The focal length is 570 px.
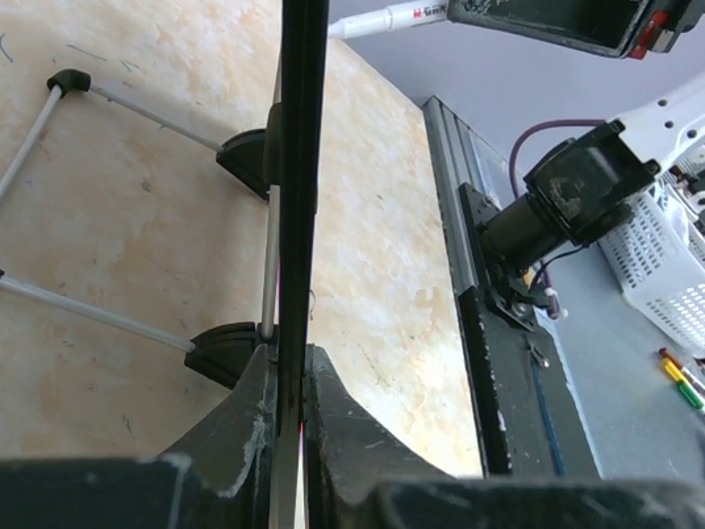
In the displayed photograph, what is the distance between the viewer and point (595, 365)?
626mm

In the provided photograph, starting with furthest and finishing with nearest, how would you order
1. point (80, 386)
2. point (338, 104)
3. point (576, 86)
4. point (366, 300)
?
point (576, 86) → point (338, 104) → point (366, 300) → point (80, 386)

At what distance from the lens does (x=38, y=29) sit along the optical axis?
31.4 cm

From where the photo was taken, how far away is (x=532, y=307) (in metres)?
0.58

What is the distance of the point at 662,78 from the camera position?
2.614ft

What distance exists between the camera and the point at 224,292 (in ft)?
0.97

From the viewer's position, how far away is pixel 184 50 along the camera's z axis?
41.7cm

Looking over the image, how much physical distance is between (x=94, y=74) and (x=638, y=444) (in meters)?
0.58

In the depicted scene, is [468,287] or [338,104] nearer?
[468,287]

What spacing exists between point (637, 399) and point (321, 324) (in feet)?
1.55

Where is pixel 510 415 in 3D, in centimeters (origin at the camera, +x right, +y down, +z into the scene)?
(11.4, 11.0, 42.3)

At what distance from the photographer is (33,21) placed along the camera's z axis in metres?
0.31

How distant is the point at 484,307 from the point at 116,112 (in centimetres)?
33.0

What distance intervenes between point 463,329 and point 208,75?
28.1 cm

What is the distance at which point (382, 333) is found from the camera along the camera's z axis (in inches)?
14.96

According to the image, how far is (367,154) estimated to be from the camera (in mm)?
543

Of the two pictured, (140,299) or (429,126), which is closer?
(140,299)

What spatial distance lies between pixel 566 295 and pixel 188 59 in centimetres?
51.0

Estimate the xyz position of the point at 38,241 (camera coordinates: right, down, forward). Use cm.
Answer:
(-13.6, -1.0, 23.3)

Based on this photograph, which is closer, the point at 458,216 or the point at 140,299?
the point at 140,299

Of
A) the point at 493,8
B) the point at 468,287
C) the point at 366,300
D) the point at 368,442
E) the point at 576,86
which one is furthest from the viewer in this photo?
the point at 576,86

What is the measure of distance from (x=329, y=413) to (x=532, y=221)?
1.615 ft

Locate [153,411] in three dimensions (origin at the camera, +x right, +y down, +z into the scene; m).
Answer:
(-0.082, 0.060, 0.224)
